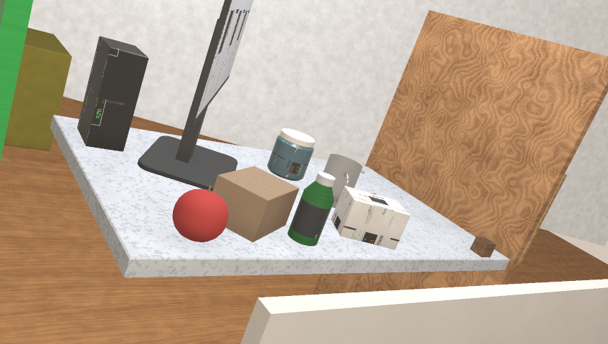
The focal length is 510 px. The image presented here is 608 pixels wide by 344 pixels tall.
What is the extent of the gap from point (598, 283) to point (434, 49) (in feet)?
2.669

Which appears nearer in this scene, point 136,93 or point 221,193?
point 221,193

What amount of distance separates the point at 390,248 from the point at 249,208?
1.048 feet

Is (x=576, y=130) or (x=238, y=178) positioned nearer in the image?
(x=238, y=178)

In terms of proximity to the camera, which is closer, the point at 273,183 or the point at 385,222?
the point at 273,183

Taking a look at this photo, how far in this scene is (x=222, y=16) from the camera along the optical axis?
0.665 meters

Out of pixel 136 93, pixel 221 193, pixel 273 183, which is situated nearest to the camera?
pixel 221 193

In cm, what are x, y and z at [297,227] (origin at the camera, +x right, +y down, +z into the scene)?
(-1.0, 9.0, 83.2)

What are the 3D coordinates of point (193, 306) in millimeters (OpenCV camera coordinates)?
(-390, 473, 1812)

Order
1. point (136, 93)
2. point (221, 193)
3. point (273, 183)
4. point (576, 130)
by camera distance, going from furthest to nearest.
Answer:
1. point (576, 130)
2. point (136, 93)
3. point (273, 183)
4. point (221, 193)

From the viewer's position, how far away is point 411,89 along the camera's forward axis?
1444 mm

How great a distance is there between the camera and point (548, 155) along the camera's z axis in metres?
1.122

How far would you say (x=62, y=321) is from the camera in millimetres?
1513

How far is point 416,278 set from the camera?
135.8cm

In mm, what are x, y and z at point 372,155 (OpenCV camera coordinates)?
(204, -50, 1531)

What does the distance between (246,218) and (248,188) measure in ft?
0.146

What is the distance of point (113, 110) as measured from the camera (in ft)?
2.951

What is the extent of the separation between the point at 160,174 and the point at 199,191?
0.220 m

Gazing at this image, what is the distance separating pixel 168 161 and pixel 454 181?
0.724m

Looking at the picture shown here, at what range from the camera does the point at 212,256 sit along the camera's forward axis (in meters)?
0.693

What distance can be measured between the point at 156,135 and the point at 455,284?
79.1 cm

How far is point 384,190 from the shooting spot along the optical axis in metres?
1.350

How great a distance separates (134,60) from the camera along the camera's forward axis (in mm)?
882
